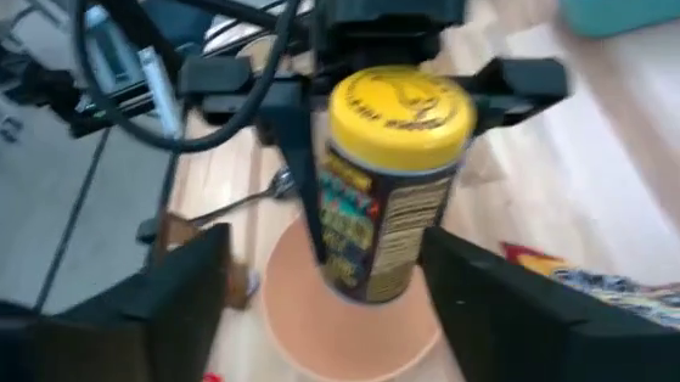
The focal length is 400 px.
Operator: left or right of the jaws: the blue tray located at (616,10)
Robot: right
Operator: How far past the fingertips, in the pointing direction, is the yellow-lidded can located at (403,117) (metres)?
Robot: 0.028
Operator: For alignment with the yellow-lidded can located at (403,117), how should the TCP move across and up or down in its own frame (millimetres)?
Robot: 25 to the right; 29 up
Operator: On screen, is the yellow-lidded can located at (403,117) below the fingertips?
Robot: no
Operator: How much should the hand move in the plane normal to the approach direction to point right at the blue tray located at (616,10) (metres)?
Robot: 0.289 to the right; 0.071 up
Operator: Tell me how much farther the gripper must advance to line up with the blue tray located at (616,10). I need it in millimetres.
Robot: 296
